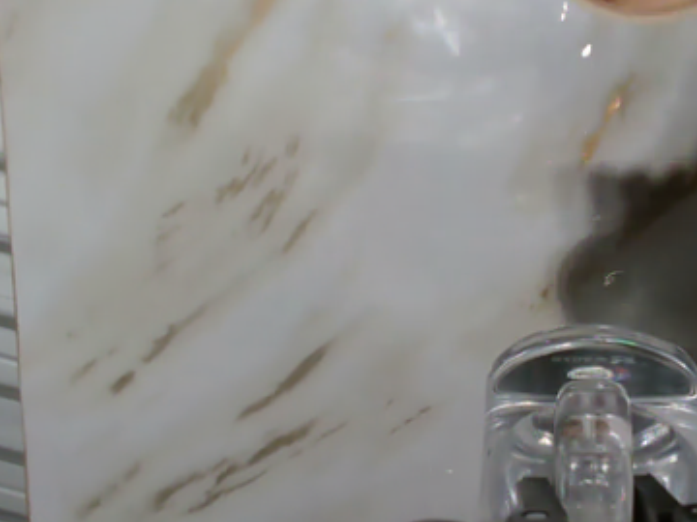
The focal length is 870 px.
Please report the distance between the lens and the point at (401, 2). I need it in inches. Roughly is fine. Number only. 15
Let me know whether the point at (616, 316) is farther from the camera than 7 inches. Write 1 for yes and 0 for no. 1
whats closer to the camera the point at (289, 2) or the point at (186, 420) point at (289, 2)
what is distance of the point at (237, 497) to the camera
I need it in inches. Roughly is fine. Number only. 20
Compute the depth of the point at (562, 302) in camera coordinates. I need it in inches. Roughly is fine. Number only. 16
Can you tell how far the point at (591, 101) is from the camera? I need it in inches. Roughly is fine. Number only. 15
How long would a straight line from the point at (401, 2) to the point at (616, 316) be? I need it in inches. Roughly is fine. Number only. 7
